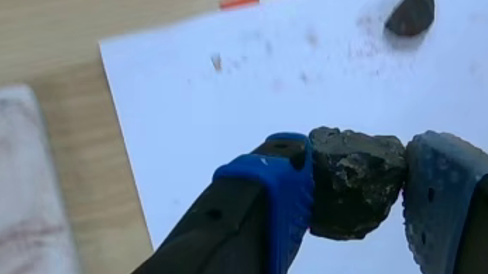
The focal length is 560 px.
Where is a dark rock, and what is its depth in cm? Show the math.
Location: (354, 181)
Edges: (357, 132), (357, 239)
Span in the image = 239 − 132 = 107 px
True span ≈ 2.9 cm
Depth = focal length × true span / span in the image = 560 × 2.9 / 107 = 15.2 cm
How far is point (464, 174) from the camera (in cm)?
11.8
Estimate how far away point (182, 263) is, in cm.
8.9
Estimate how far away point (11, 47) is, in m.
0.253
